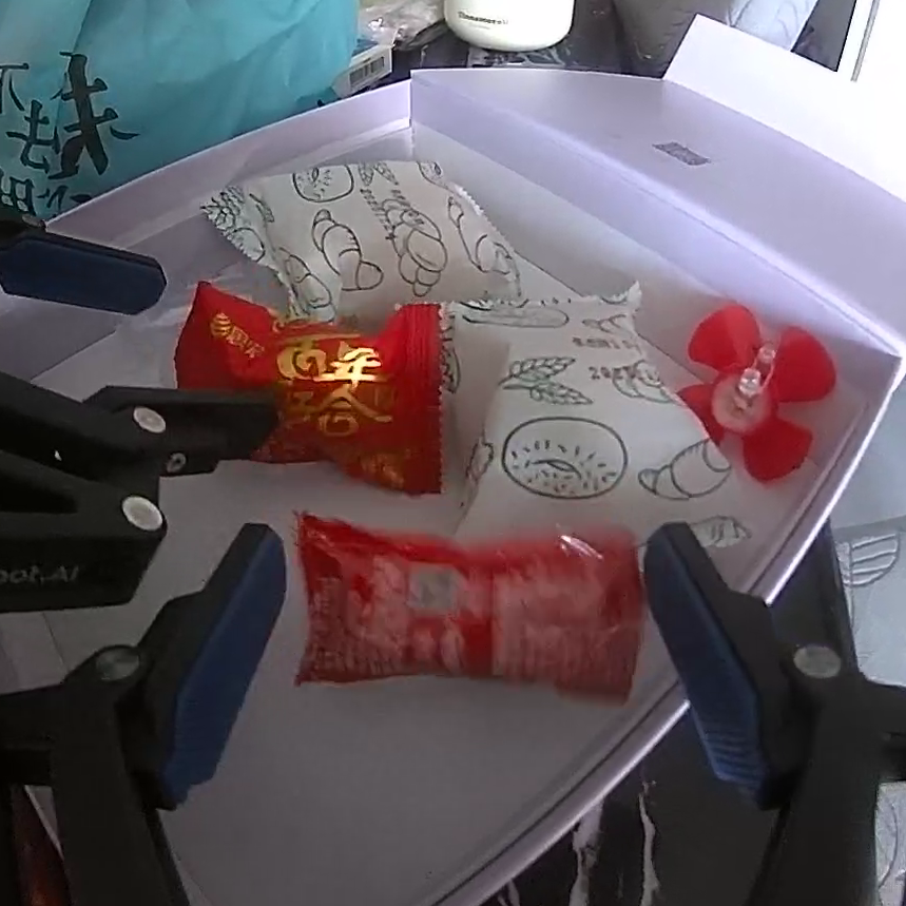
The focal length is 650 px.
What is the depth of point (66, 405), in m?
0.10
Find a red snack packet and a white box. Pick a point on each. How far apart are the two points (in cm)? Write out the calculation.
Red snack packet: pixel (361, 402), depth ≈ 17.0 cm
White box: pixel (361, 816), depth ≈ 12.1 cm
Offset in the image plane ≈ 9.4 cm
Depth offset = 17.0 - 12.1 = 4.9 cm
Straight-line distance = √(offset in the image plane² + depth offset²) = √(9.4² + 4.9²) = 10.6 cm
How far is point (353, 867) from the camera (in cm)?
11.2
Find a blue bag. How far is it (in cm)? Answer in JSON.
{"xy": [179, 6], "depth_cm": 18.9}
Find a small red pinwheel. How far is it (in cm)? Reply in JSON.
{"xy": [759, 378], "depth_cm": 16.9}
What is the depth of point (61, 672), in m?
0.13
